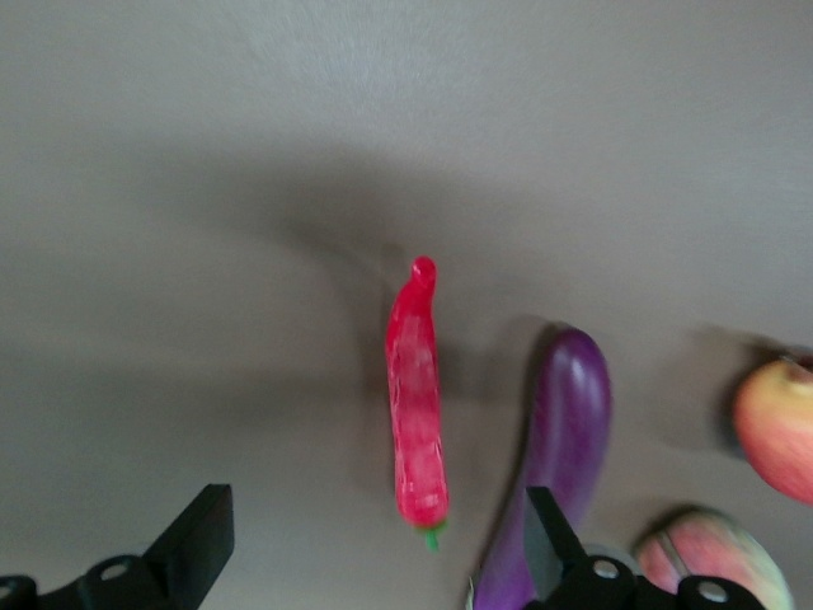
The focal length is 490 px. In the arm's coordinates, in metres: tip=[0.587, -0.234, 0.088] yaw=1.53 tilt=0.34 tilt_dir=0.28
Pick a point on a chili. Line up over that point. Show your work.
Chili: pixel (418, 400)
Going straight down, the gripper lands at: (368, 355)
Gap right in the picture ≈ 0.023 m
Gap up in the picture ≈ -0.014 m
Picture right, in the arm's axes = (cos(yaw), sin(yaw)) = (cos(1.53), sin(1.53)) = (0.041, 0.999)
Picture up, in the arm's axes = (-sin(yaw), cos(yaw)) = (-0.999, 0.041)
Move = gap right × picture right + gap up × picture up = 0.023 × (0.041, 0.999) + (-0.014) × (-0.999, 0.041) = (0.015, 0.022) m
Target = tip + move = (0.587, -0.234) + (0.015, 0.022) = (0.602, -0.212) m
Distance to move = √(0.015² + 0.022²) = 0.027 m
Lined up before the move (within 0.02 m)? 0.027 ≥ 0.02, so no
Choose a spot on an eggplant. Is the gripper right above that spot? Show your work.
Eggplant: pixel (559, 458)
Going straight down, the gripper lands at: (368, 355)
Gap right in the picture ≈ 0.095 m
Gap up in the picture ≈ -0.051 m
Picture right, in the arm's axes = (cos(yaw), sin(yaw)) = (cos(1.53), sin(1.53)) = (0.041, 0.999)
Picture up, in the arm's axes = (-sin(yaw), cos(yaw)) = (-0.999, 0.041)
Move = gap right × picture right + gap up × picture up = 0.095 × (0.041, 0.999) + (-0.051) × (-0.999, 0.041) = (0.055, 0.093) m
Target = tip + move = (0.587, -0.234) + (0.055, 0.093) = (0.642, -0.141) m
Distance to move = √(0.055² + 0.093²) = 0.108 m
Lined up (within 0.02 m)? 0.108 ≥ 0.02, so no
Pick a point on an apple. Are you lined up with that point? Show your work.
Apple: pixel (778, 426)
Going straight down, the gripper lands at: (368, 355)
Gap right in the picture ≈ 0.210 m
Gap up in the picture ≈ -0.037 m
Picture right, in the arm's axes = (cos(yaw), sin(yaw)) = (cos(1.53), sin(1.53)) = (0.041, 0.999)
Picture up, in the arm's axes = (-sin(yaw), cos(yaw)) = (-0.999, 0.041)
Move = gap right × picture right + gap up × picture up = 0.210 × (0.041, 0.999) + (-0.037) × (-0.999, 0.041) = (0.046, 0.208) m
Target = tip + move = (0.587, -0.234) + (0.046, 0.208) = (0.633, -0.026) m
Distance to move = √(0.046² + 0.208²) = 0.213 m
Lined up (within 0.02 m)? 0.213 ≥ 0.02, so no
